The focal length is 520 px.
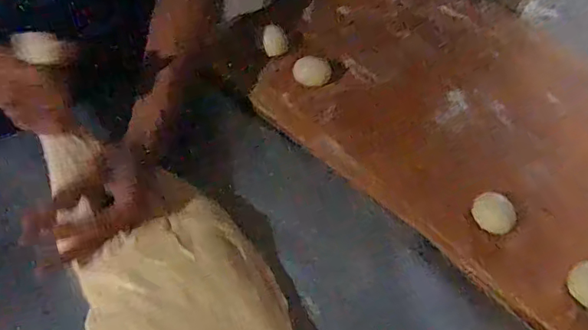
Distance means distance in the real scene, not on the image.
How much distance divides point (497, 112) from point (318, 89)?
23.2 cm

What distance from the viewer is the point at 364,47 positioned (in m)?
0.709

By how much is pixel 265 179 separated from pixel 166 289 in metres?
0.188

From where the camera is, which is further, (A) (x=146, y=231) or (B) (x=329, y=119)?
(B) (x=329, y=119)

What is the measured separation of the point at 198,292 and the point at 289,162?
0.208 meters

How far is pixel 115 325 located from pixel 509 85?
0.533 meters

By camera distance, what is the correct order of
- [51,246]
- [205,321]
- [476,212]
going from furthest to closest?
1. [476,212]
2. [51,246]
3. [205,321]

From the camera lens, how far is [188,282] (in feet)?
1.497

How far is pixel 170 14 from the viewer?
0.610 meters

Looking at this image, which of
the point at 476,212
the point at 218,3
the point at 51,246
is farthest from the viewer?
the point at 218,3

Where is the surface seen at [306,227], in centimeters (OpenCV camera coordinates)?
(1.3, 6.7, 55.7)

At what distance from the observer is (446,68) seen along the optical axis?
0.699 m

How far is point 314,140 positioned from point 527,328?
30.3cm

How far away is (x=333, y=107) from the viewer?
66.4cm

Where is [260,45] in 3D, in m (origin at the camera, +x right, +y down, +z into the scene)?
(-0.044, -0.154, 0.671)

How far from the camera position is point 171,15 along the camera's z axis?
610 mm

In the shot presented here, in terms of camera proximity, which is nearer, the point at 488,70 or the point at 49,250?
the point at 49,250

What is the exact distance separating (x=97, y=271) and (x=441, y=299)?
33.3 centimetres

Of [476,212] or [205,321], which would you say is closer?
[205,321]

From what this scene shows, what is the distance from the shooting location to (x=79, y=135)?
1.732 ft

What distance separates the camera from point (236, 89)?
0.644 metres

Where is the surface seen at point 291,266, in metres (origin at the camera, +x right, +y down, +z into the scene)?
(-0.002, 0.102, 0.527)

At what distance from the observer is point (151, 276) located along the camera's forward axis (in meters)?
0.454
